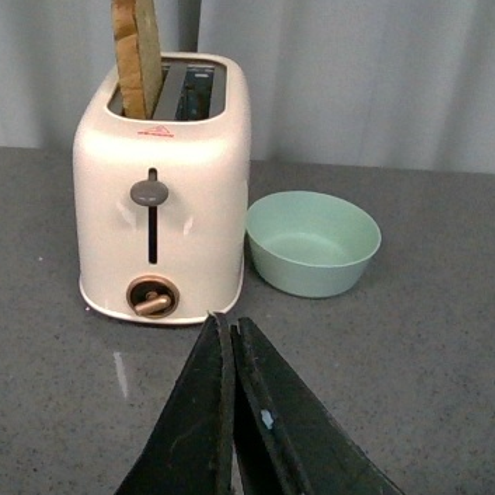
**Question:** Versus the green bowl at pixel <313, 241>, is the whole toaster closer or farther in camera depth?
**Answer:** Closer

**Question:** Would a person carrying the whole toaster over to the green bowl at pixel <313, 241> have to move it toward the right or the left side of the photo?
**Answer:** Right

**Question:** Is the whole toaster narrow enough for a 7 cm grip?
**Answer:** No

